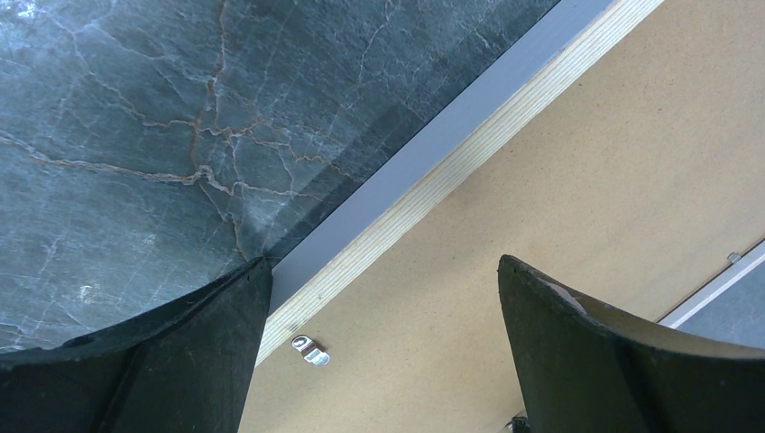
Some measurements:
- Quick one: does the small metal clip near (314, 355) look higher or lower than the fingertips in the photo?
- In the photo, the small metal clip near (314, 355) appears lower than the fingertips.
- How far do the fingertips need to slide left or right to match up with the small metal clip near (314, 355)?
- The side offset from the fingertips to the small metal clip near (314, 355) works out to 33 millimeters to the left.
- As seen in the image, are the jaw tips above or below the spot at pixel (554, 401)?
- In the image, the jaw tips are above the spot at pixel (554, 401).
